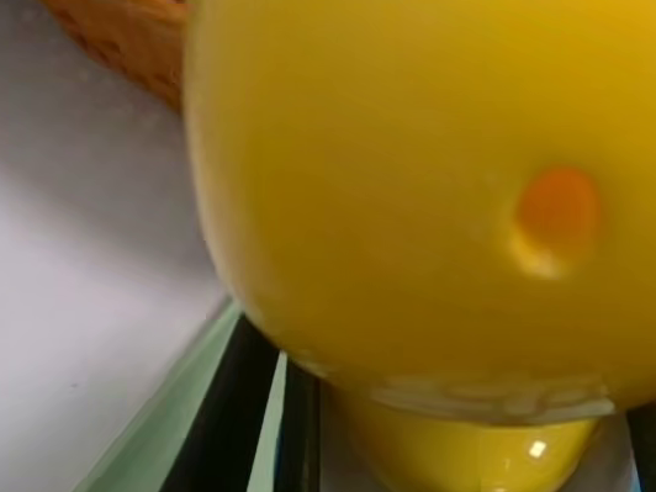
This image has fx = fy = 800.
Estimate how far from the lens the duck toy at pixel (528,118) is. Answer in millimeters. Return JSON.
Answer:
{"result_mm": 57}
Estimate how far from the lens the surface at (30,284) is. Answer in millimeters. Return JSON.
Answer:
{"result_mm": 265}
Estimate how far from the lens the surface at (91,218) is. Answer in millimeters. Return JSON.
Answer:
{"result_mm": 280}
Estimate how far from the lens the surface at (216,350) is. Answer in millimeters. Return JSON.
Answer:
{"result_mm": 258}
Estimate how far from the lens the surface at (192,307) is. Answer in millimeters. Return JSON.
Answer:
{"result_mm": 266}
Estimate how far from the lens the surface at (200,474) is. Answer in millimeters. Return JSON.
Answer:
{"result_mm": 83}
